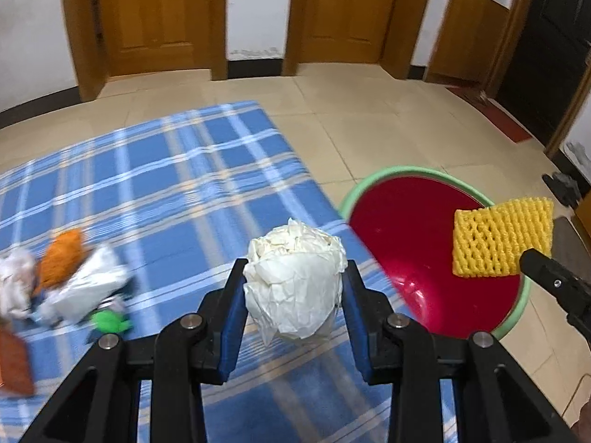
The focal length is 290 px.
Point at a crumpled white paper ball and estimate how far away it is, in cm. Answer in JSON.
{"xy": [295, 286], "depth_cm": 9.3}
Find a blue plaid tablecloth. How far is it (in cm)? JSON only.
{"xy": [152, 184], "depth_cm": 26.6}
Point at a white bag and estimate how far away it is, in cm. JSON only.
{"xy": [83, 289], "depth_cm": 15.4}
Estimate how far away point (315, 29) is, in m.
1.752
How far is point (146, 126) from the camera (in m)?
0.333
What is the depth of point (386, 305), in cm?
8.3
